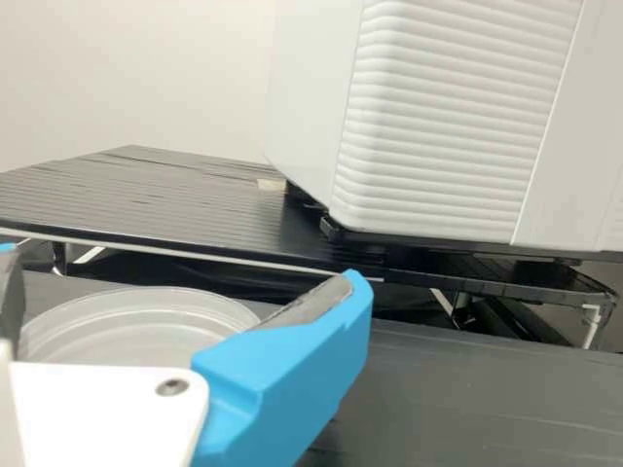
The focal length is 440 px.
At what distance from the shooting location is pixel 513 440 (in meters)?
0.171

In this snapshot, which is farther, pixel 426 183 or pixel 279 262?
pixel 279 262

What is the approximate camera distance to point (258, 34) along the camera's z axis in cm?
84.2

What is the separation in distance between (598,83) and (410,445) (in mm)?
258

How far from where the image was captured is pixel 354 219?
0.283 metres

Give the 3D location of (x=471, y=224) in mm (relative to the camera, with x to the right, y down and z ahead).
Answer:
(109, -6, 300)

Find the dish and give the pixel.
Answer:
[127, 327]

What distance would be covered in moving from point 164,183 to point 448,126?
1.270ft

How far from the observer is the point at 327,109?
0.337m

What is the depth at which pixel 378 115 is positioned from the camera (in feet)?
0.857

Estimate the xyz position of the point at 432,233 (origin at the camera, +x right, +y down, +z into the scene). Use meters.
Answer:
(0.082, 0.001, 0.296)

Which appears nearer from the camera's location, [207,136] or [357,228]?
[357,228]

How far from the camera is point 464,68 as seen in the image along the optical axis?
26.2 centimetres

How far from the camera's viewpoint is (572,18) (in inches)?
10.44

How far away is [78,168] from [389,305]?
1.568 ft

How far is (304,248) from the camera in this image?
0.378 meters

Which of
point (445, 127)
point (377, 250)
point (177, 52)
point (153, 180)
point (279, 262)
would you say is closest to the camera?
point (445, 127)
